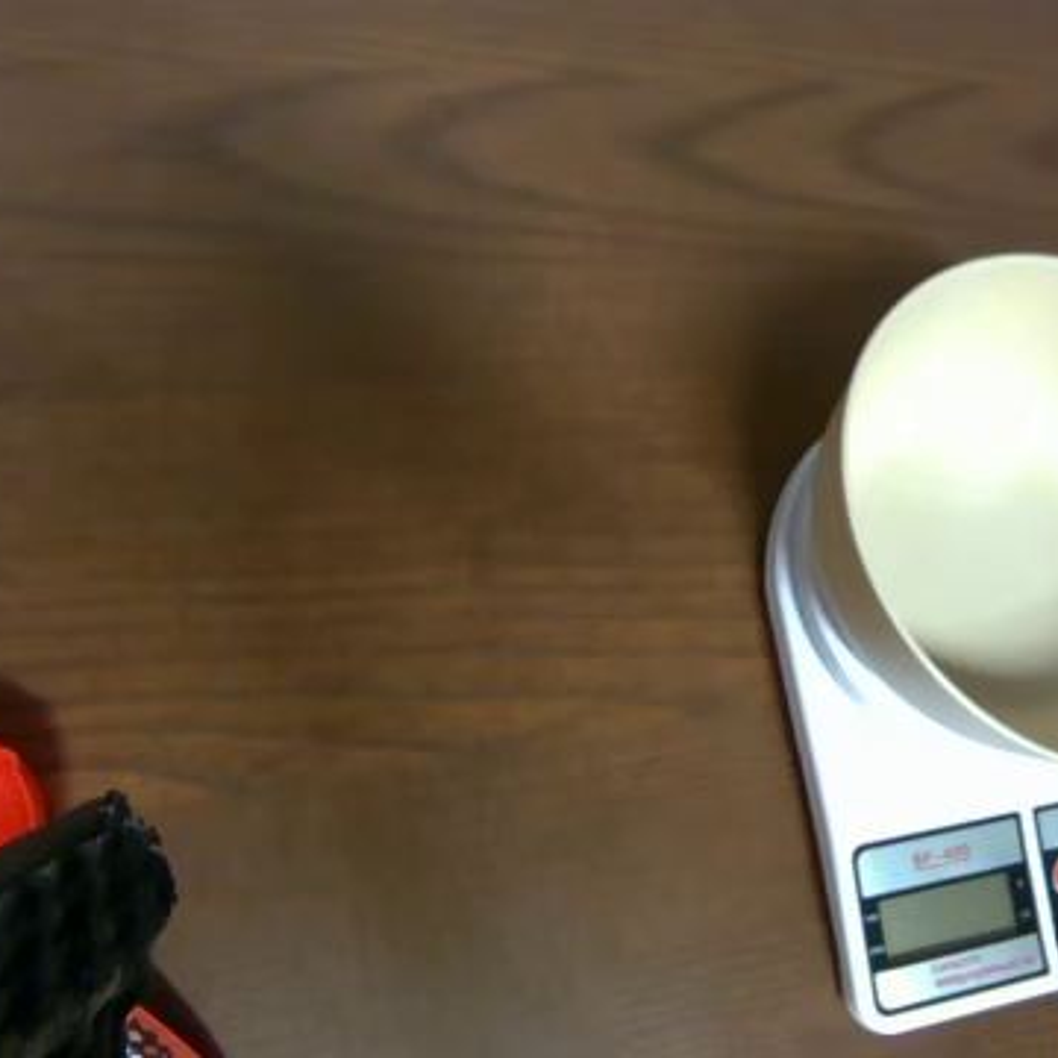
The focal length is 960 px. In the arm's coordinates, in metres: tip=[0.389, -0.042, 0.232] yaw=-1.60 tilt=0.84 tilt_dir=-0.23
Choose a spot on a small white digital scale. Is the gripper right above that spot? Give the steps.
Small white digital scale: at (944, 812)
Spot straight below the gripper: (454, 880)
Error right in the image ≈ 0.165 m
Error up in the image ≈ 0.024 m
Image right, in the arm's axes = (cos(yaw), sin(yaw)) = (cos(-1.60), sin(-1.60)) = (-0.029, -1.000)
Image up, in the arm's axes = (-sin(yaw), cos(yaw)) = (1.000, -0.029)
Move = error right × image right + error up × image up = 0.165 × (-0.029, -1.000) + 0.024 × (1.000, -0.029) = (0.019, -0.166) m
New position = tip + move = (0.389, -0.042) + (0.019, -0.166) = (0.408, -0.208) m
Distance to move = √(0.019² + (-0.166)²) = 0.167 m
Lined up (within 0.02 m)? 0.167 ≥ 0.02, so no
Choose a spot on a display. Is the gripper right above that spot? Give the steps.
Display: at (938, 915)
Spot straight below the gripper: (454, 880)
Error right in the image ≈ 0.162 m
Error up in the image ≈ -0.009 m
Image right, in the arm's axes = (cos(yaw), sin(yaw)) = (cos(-1.60), sin(-1.60)) = (-0.029, -1.000)
Image up, in the arm's axes = (-sin(yaw), cos(yaw)) = (1.000, -0.029)
Move = error right × image right + error up × image up = 0.162 × (-0.029, -1.000) + (-0.009) × (1.000, -0.029) = (-0.014, -0.162) m
New position = tip + move = (0.389, -0.042) + (-0.014, -0.162) = (0.375, -0.204) m
Distance to move = √((-0.014)² + (-0.162)²) = 0.163 m
Lined up (within 0.02 m)? 0.163 ≥ 0.02, so no
